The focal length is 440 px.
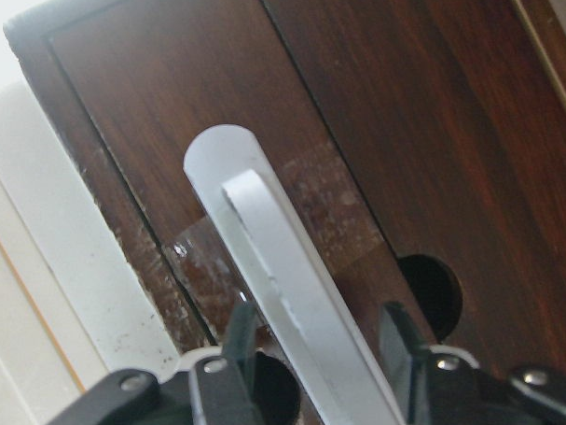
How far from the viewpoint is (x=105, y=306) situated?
17.1cm

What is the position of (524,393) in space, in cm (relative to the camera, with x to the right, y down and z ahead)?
(5.5, 4.1, 9.9)

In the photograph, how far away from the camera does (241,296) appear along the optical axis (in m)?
0.170

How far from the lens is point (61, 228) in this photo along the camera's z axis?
169 millimetres

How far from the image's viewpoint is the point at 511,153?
0.185m

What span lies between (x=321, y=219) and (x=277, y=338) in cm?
4.9

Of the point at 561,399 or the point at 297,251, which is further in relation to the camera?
the point at 297,251

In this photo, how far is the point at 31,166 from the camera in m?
0.168

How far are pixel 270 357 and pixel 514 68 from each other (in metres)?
0.158

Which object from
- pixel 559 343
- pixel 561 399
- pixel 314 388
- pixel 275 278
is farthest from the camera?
pixel 559 343

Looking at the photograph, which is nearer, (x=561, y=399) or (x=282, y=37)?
(x=561, y=399)

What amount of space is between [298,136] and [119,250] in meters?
0.084

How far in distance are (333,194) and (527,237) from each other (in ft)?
0.286

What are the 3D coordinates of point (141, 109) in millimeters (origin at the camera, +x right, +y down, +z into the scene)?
(-54, -39, 166)

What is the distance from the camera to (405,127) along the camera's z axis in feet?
0.590

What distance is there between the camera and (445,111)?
0.182 meters

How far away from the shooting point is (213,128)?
16.5 cm

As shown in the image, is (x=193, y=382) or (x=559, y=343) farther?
(x=559, y=343)

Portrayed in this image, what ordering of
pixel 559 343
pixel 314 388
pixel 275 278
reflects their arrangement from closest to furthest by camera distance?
pixel 275 278 < pixel 314 388 < pixel 559 343

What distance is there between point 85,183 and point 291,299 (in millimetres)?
90

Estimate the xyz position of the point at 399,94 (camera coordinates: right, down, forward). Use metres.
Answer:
(0.048, -0.049, 0.180)

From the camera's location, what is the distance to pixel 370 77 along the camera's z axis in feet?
0.584
